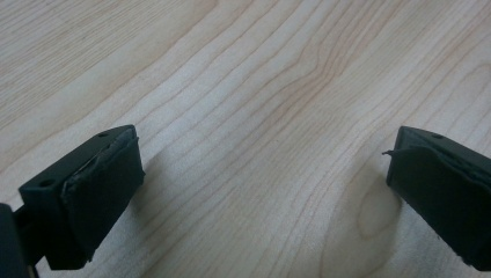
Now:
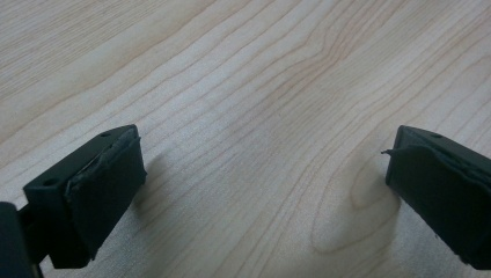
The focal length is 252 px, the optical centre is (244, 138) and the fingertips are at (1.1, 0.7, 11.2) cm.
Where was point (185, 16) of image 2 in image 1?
[171, 38]
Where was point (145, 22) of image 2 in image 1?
[128, 47]
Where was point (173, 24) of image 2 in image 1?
[158, 47]
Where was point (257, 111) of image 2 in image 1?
[254, 136]
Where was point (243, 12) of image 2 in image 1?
[231, 30]
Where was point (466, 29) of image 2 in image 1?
[459, 36]
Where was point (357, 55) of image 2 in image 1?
[352, 70]
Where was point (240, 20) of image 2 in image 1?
[228, 39]
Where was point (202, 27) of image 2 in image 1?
[189, 48]
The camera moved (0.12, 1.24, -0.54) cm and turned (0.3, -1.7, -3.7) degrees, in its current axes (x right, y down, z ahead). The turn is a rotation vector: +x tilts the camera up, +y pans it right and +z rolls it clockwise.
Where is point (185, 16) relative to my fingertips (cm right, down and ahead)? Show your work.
In image 1: (171, 38)
Lens distortion: small
Without the rotation = (171, 38) rotated by (-0.3, 1.7, 3.7) degrees = (186, 36)
Disparity in y = 36 − 16 = 20 px
Pixels from centre = 36 − 138 = -102 px
Depth = (focal length × move down − pixels from centre × move ahead) / disparity = (252 × 1.24 − (-102) × (-0.54)) / 20 = (312.48 − 55.08) / 20 = 257.4 / 20 = 12.9 cm
Right of the camera = (x − centre x) × depth / focal length = (185 − 244) × 12.9 / 252 = -3.0 cm
Down from the camera = (y − centre y) × depth / focal length = (16 − 138) × 12.9 / 252 = -6.2 cm
Offset = (right, down, depth) − fingertips = (-3.0, -6.2, 12.9) − (1.1, 0.7, 11.2) = (-4.1, -6.9, 1.7) cm
Between the fingers? no
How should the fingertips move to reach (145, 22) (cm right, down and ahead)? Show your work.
In image 1: (128, 47)
Lens distortion: small
Without the rotation = (128, 47) rotated by (-0.3, 1.7, 3.7) degrees = (143, 43)
Disparity in y = 43 − 22 = 21 px
Pixels from centre = 43 − 138 = -95 px
Depth = (focal length × move down − pixels from centre × move ahead) / disparity = (252 × 1.24 − (-95) × (-0.54)) / 21 = (312.48 − 51.3) / 21 = 261.18 / 21 = 12.4 cm
Right of the camera = (x − centre x) × depth / focal length = (145 − 244) × 12.4 / 252 = -4.9 cm
Down from the camera = (y − centre y) × depth / focal length = (22 − 138) × 12.4 / 252 = -5.7 cm
Offset = (right, down, depth) − fingertips = (-4.9, -5.7, 12.4) − (1.1, 0.7, 11.2) = (-6.0, -6.4, 1.2) cm
Between the fingers? no
